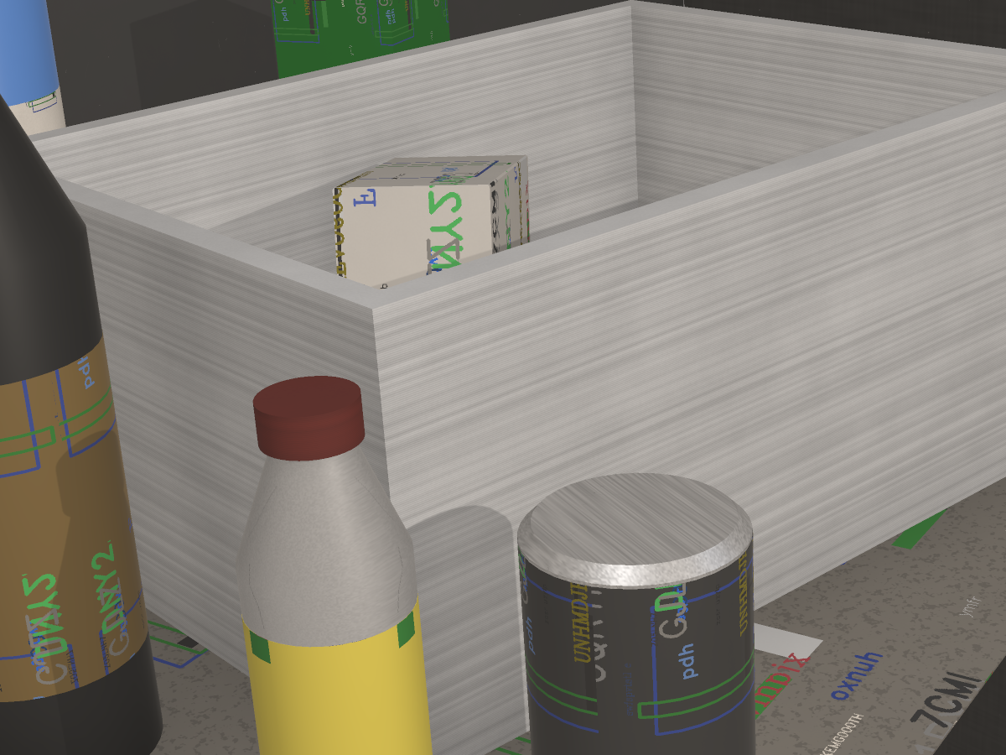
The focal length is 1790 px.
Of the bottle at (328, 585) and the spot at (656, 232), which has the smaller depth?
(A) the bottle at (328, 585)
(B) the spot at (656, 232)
(A) the bottle at (328, 585)

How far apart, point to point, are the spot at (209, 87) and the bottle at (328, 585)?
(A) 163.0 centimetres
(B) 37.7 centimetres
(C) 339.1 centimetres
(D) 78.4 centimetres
(D) 78.4 centimetres

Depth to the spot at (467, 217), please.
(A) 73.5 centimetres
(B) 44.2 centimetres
(A) 73.5 centimetres

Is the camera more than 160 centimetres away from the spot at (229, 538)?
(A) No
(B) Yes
(A) No

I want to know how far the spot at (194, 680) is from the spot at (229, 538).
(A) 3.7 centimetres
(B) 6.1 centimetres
(B) 6.1 centimetres

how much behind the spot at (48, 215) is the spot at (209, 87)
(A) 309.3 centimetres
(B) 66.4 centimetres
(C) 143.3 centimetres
(B) 66.4 centimetres

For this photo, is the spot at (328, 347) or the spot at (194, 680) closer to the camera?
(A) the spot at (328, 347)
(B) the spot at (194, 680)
(A) the spot at (328, 347)

